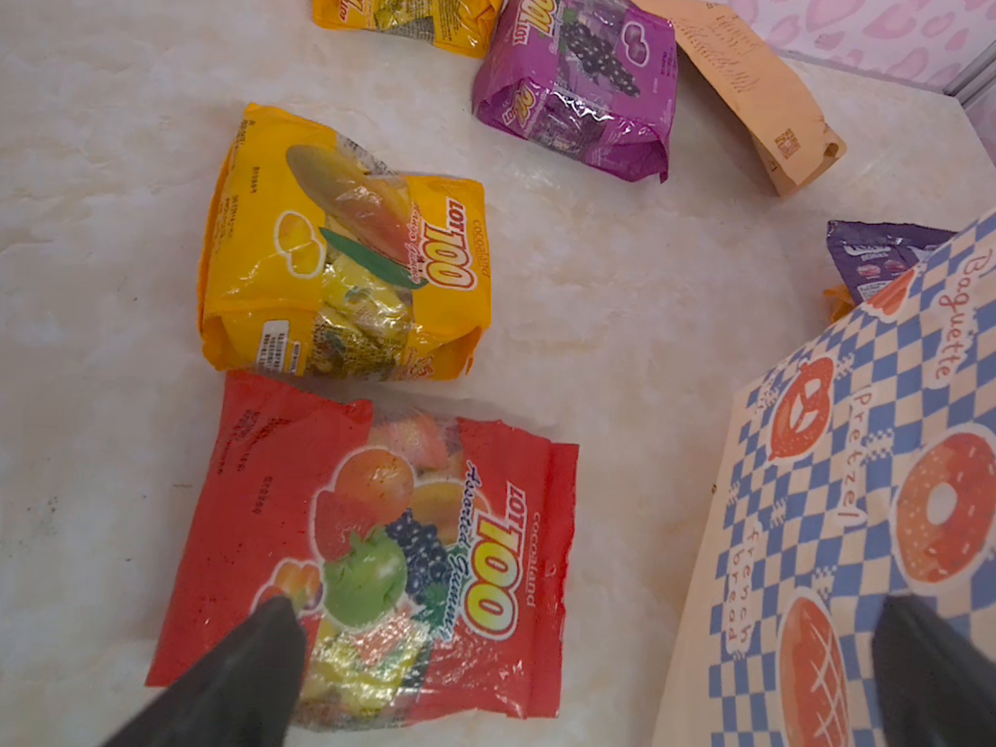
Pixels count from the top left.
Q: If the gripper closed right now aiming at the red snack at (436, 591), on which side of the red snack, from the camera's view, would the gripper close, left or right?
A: right
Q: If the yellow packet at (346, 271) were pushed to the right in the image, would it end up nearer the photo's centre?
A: yes
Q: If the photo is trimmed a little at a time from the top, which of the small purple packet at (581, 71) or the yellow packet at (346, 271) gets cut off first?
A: the small purple packet
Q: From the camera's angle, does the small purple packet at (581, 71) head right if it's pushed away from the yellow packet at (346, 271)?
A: yes
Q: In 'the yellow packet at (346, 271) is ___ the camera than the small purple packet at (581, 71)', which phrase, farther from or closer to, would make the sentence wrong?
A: farther from
